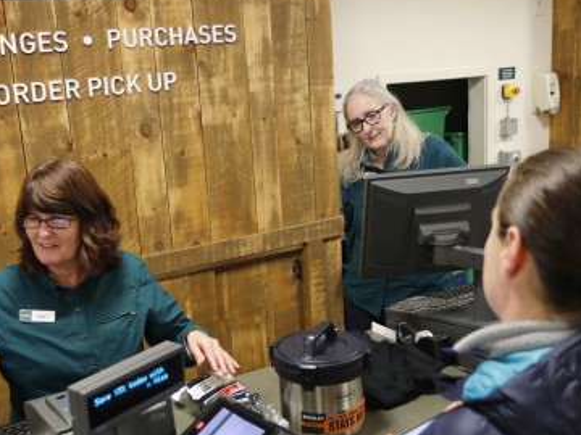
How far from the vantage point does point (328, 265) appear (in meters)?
3.50

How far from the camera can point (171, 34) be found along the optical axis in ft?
9.51

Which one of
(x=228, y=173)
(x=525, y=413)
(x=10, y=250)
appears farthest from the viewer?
(x=228, y=173)

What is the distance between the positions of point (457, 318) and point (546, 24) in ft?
10.5

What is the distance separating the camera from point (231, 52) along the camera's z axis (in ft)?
10.1

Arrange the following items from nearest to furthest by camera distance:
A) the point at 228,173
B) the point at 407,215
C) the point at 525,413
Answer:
the point at 525,413 < the point at 407,215 < the point at 228,173

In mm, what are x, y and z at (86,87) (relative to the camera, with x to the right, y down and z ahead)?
(-820, -517, 2738)

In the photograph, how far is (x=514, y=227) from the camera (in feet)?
3.13

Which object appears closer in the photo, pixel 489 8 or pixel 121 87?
pixel 121 87

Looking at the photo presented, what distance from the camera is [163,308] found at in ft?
6.93

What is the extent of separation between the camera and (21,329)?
6.17ft

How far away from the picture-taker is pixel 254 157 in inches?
126

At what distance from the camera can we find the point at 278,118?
3233 mm

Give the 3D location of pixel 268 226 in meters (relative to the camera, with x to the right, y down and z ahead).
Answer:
(-0.11, 0.04, 3.28)

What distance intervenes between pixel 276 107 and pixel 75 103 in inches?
36.9

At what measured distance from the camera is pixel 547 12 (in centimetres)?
457

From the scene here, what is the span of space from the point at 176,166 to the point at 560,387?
2.33 meters

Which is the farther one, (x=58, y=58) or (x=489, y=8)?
(x=489, y=8)

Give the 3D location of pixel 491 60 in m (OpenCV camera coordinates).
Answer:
(1.22, -0.96, 4.38)

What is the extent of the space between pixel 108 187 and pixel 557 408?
229 cm

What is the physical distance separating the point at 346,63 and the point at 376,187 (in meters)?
1.94

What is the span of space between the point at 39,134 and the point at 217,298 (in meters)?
1.10
